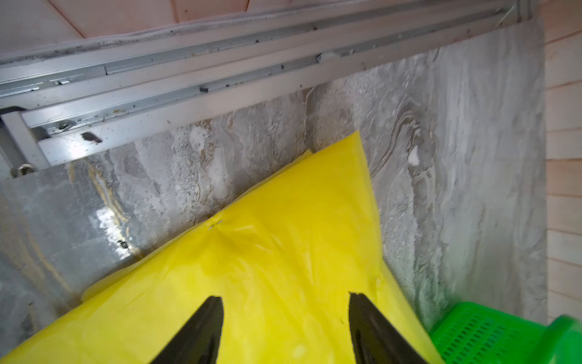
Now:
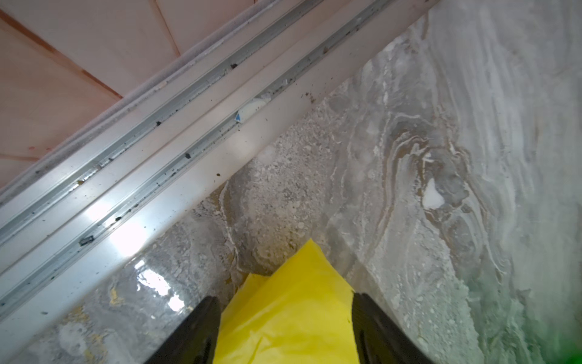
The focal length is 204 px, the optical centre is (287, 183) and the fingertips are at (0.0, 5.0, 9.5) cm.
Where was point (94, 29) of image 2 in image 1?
out of view
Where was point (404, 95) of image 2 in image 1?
[415, 88]
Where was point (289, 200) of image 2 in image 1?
[341, 116]
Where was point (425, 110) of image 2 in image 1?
[424, 103]
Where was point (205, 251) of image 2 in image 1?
[288, 123]
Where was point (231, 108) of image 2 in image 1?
[316, 50]
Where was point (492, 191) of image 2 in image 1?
[444, 171]
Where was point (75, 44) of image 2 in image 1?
out of view
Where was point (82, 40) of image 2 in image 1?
out of view
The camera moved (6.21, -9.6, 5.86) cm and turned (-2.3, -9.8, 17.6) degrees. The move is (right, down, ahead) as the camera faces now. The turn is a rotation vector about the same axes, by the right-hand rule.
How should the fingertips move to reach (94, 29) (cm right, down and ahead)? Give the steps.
In image 1: out of view, so can't triangulate
Depth ≈ 9.3 cm
Right of the camera ≈ -8.8 cm
Down from the camera ≈ -6.6 cm
From the fingertips = (right, down, depth) − fingertips = (-8.8, -6.6, 9.3) − (0.0, 5.0, 9.5) = (-8.8, -11.6, -0.2) cm
Between the fingers? no
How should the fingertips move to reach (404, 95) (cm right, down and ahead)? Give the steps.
In image 1: (415, 88)
Lens distortion: small
Without the rotation = (415, 88) rotated by (2.3, 9.8, -17.6) degrees = (430, 20)
Disparity in y = 20 − 95 = -75 px
Pixels from centre = 20 − 183 = -163 px
Depth = (focal length × move down − pixels from centre × move ahead) ÷ disparity = (204 × (-9.6) − (-163) × 5.86) ÷ (-75) = (-1958.4 − (-955.18)) ÷ (-75) = -1003.22 ÷ (-75) = 13.4 cm
Right of the camera ≈ 7.8 cm
Down from the camera ≈ -5.4 cm
From the fingertips = (right, down, depth) − fingertips = (7.8, -5.4, 13.4) − (0.0, 5.0, 9.5) = (7.8, -10.4, 3.9) cm
Between the fingers? no
